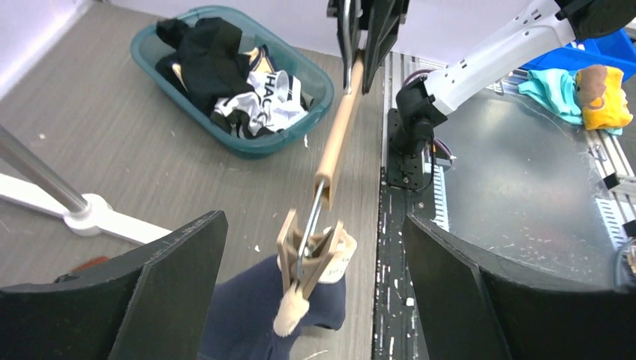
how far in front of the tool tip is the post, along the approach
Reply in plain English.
About 0.154 m along the axis.
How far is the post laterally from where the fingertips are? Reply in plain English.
Just about 0.310 m left.
